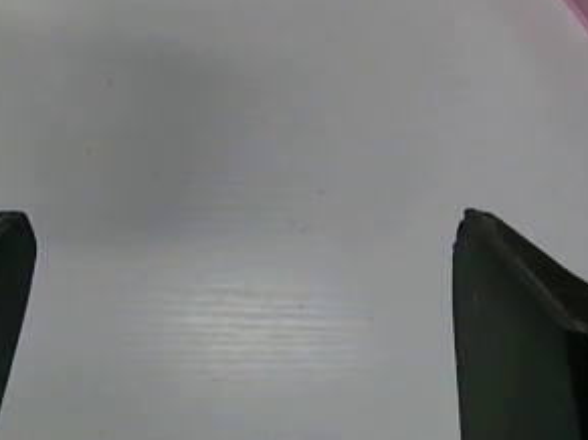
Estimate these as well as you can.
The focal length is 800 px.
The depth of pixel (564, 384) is 0.087 m.
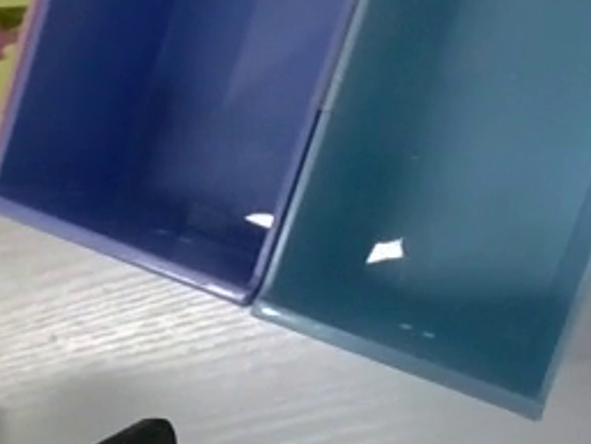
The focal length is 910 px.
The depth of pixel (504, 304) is 0.274 m.
